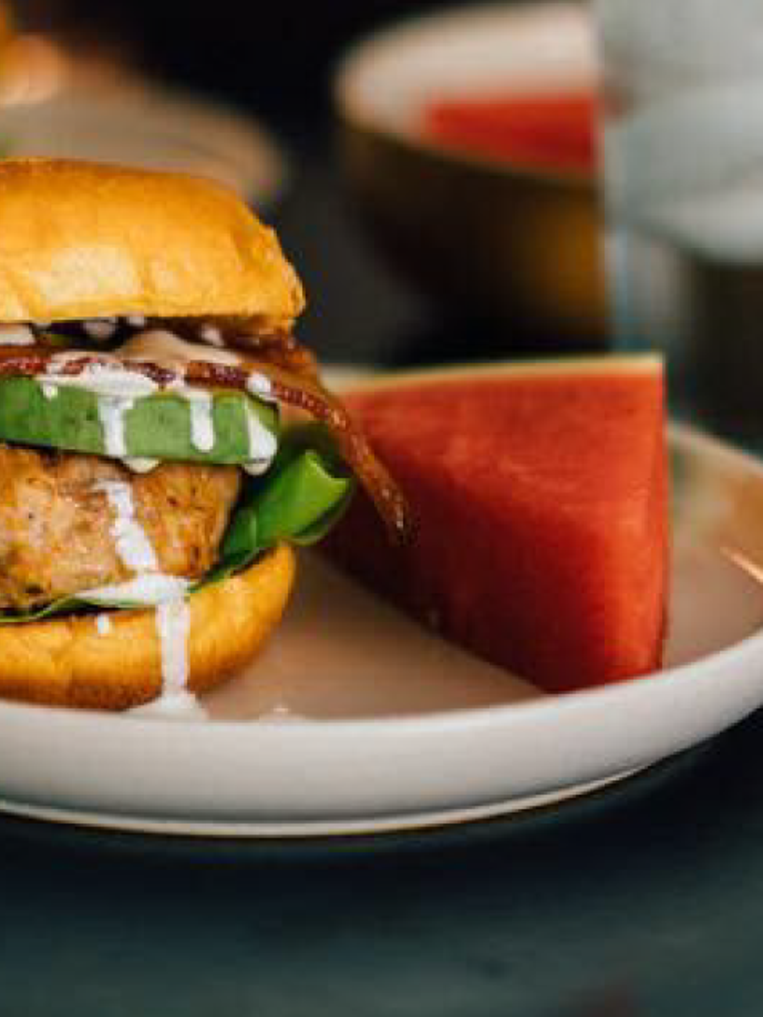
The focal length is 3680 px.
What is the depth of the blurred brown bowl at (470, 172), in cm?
84.4
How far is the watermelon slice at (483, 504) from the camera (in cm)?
66.3
